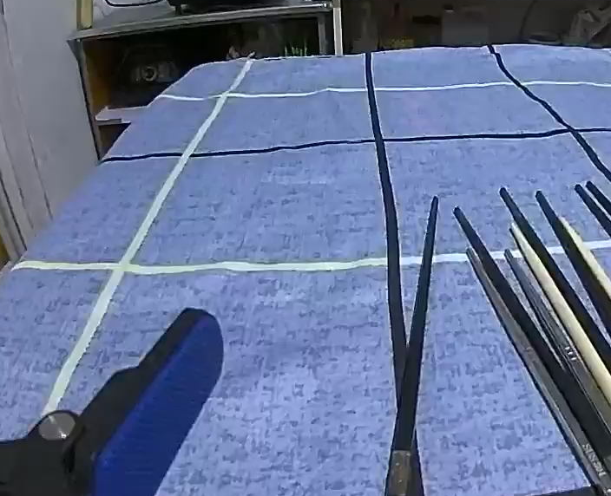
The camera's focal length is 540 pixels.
[request] the surface at 238,384 further from lens than the surface at 295,209
[reply] no
[request] Camera distance of the surface at 60,78? No need to be exact.
[reply] Approximately 1273mm.
[request] So which is further, the surface at 430,338 or the surface at 122,19?
[reply] That would be the surface at 122,19.
[request] Which is farther from the spot the photo was taken from, the surface at 457,418 or the surface at 585,95?
[reply] The surface at 585,95 is more distant.
[request] how far the surface at 238,384 from the surface at 295,209
No need to be exact.
[reply] That's roughly 148mm.
[request] dist the surface at 430,338 to the surface at 122,19? No need to be exact.
[reply] ~1393mm
